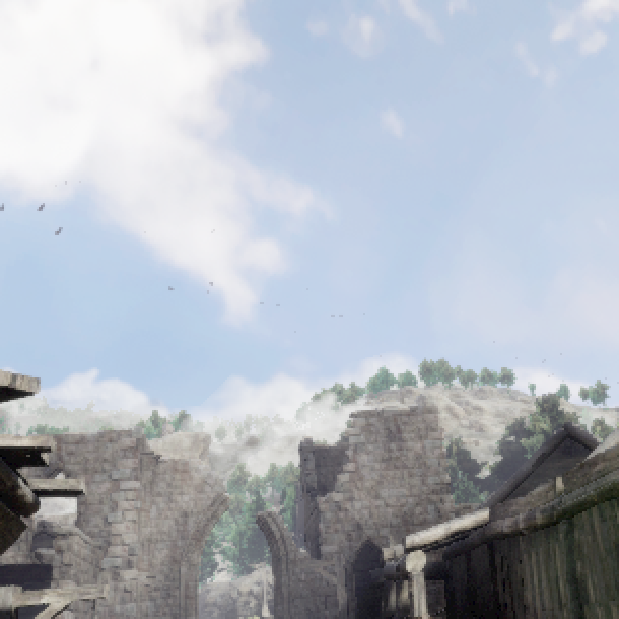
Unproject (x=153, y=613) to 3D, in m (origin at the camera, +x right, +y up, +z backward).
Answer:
(-5.68, -11.64, -25.48)

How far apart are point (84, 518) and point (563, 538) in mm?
20263

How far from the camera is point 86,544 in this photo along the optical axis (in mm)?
23953

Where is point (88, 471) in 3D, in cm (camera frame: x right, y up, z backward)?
(-849, -658, -2739)

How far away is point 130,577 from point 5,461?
66.0 feet

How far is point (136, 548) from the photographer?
26049 mm

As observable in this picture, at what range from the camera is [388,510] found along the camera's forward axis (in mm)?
27869

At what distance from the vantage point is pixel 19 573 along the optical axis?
75.0 ft

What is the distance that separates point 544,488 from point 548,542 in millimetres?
1114

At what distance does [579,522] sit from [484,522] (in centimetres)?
528

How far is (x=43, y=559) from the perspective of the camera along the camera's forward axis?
21.3 m

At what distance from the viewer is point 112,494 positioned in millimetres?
26978

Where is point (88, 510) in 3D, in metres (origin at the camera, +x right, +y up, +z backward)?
(-8.30, -7.92, -26.70)

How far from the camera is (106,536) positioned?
86.2 ft

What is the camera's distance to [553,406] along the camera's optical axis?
206 ft

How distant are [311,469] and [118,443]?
9.29 metres

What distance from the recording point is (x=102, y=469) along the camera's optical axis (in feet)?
90.0
